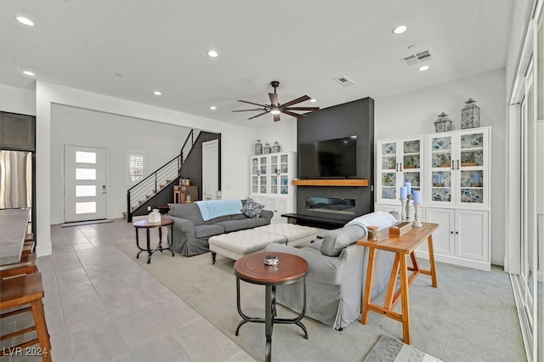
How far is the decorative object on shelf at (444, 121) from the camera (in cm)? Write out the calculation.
Edge pixels: (443, 111), (443, 132)
Actual size ≈ 33.0 cm
Size in pixels = 132 - 111 = 21 px
Focal length ≈ 240 px
Distance from the camera = focal length · actual size / size in pixels = 240 · 33.0 / 21 = 377.1 cm
